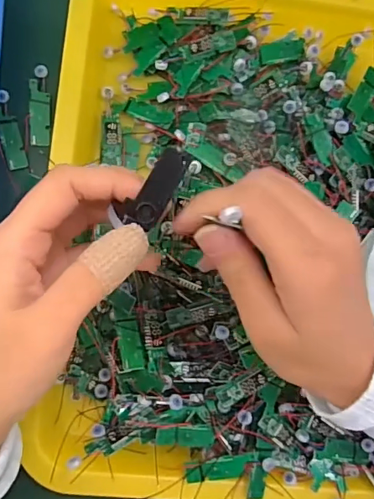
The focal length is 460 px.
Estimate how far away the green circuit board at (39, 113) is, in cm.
30.6
